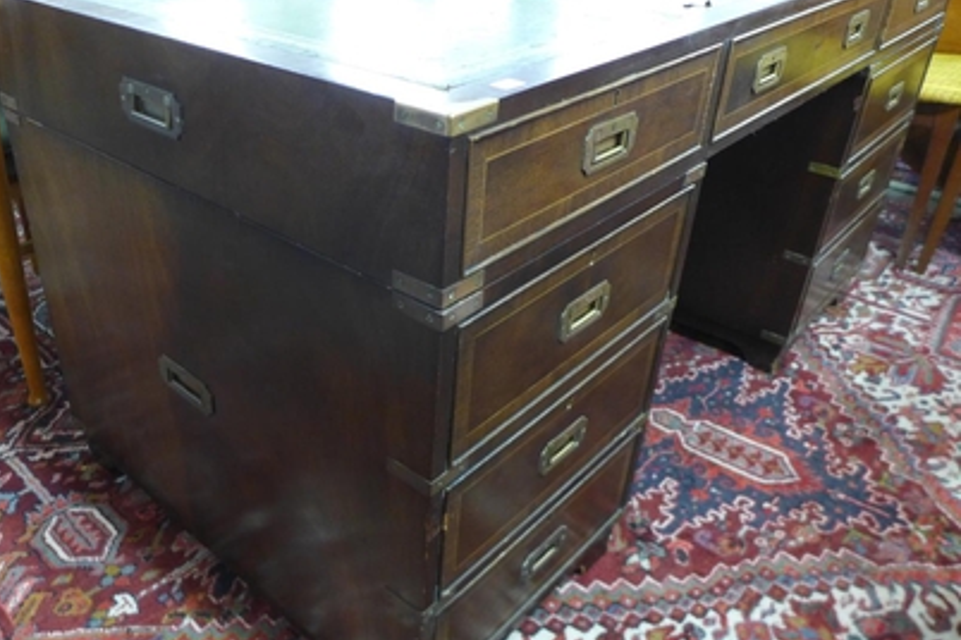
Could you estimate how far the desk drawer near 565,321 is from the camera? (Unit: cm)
150cm

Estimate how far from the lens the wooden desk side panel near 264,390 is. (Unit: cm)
159cm

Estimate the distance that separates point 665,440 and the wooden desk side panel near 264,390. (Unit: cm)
99cm

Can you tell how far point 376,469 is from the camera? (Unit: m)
1.50m

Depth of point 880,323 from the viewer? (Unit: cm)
264cm

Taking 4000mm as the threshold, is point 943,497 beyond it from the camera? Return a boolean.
false

